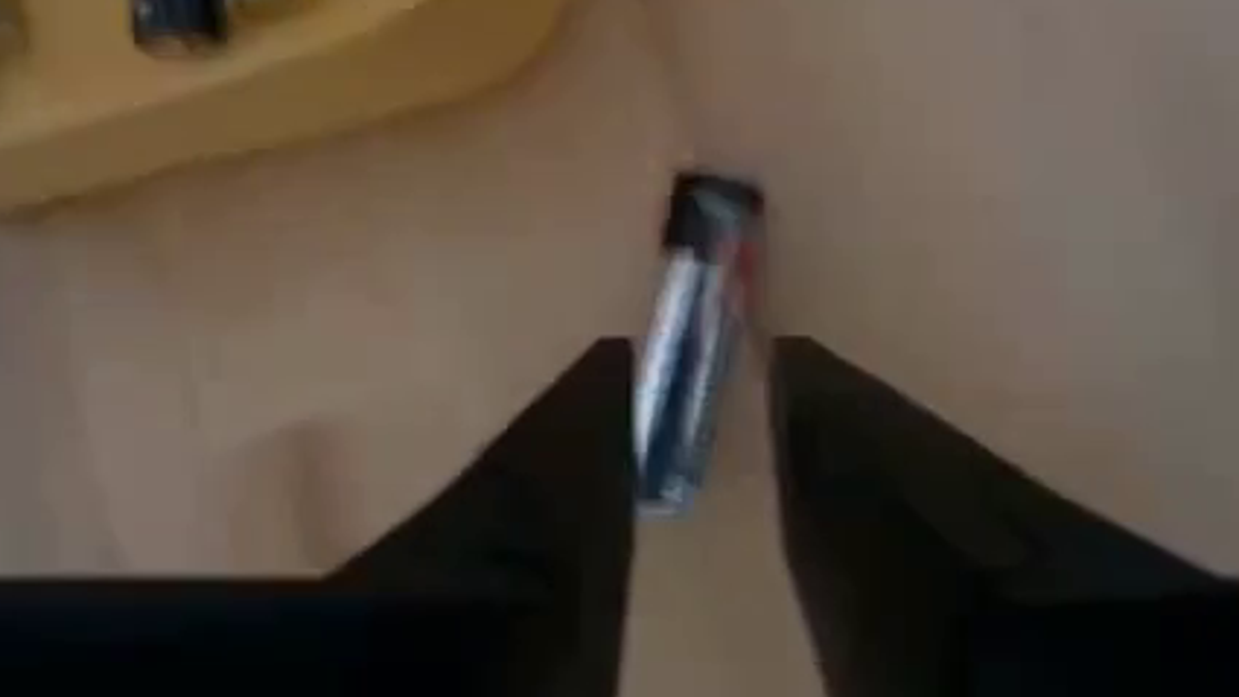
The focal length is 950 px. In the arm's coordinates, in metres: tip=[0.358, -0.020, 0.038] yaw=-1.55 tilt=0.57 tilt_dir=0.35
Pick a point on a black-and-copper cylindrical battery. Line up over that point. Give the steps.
Black-and-copper cylindrical battery: pixel (176, 4)
Going straight down, the gripper lands at: (718, 382)
Offset right in the image ≈ -0.089 m
Offset up in the image ≈ 0.064 m
Image right, in the arm's axes = (cos(yaw), sin(yaw)) = (cos(-1.55), sin(-1.55)) = (0.021, -1.000)
Image up, in the arm's axes = (-sin(yaw), cos(yaw)) = (1.000, 0.021)
Move = offset right × image right + offset up × image up = -0.089 × (0.021, -1.000) + 0.064 × (1.000, 0.021) = (0.062, 0.090) m
Goal = tip + move = (0.358, -0.020) + (0.062, 0.090) = (0.420, 0.070) m
Distance to move = √(0.062² + 0.090²) = 0.109 m
Lined up already (within 0.02 m)? 0.109 ≥ 0.02, so no
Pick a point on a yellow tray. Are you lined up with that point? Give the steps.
Yellow tray: pixel (421, 18)
Going straight down, the gripper lands at: (718, 382)
Offset right in the image ≈ -0.032 m
Offset up in the image ≈ 0.045 m
Image right, in the arm's axes = (cos(yaw), sin(yaw)) = (cos(-1.55), sin(-1.55)) = (0.021, -1.000)
Image up, in the arm's axes = (-sin(yaw), cos(yaw)) = (1.000, 0.021)
Move = offset right × image right + offset up × image up = -0.032 × (0.021, -1.000) + 0.045 × (1.000, 0.021) = (0.044, 0.033) m
Goal = tip + move = (0.358, -0.020) + (0.044, 0.033) = (0.402, 0.013) m
Distance to move = √(0.044² + 0.033²) = 0.055 m
Lined up (within 0.02 m)? 0.055 ≥ 0.02, so no
